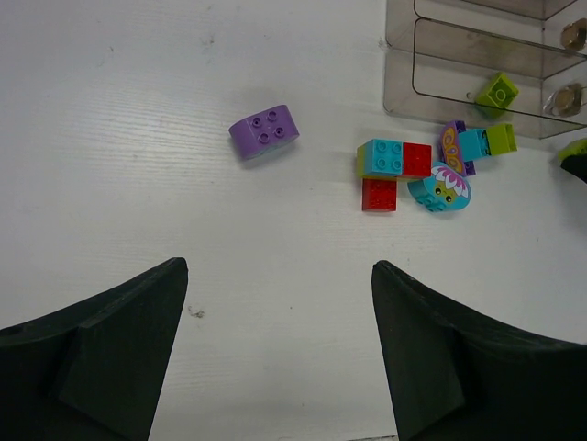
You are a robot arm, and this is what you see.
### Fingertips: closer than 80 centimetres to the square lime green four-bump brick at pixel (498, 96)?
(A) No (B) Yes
B

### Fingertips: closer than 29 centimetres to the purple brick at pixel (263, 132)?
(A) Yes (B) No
A

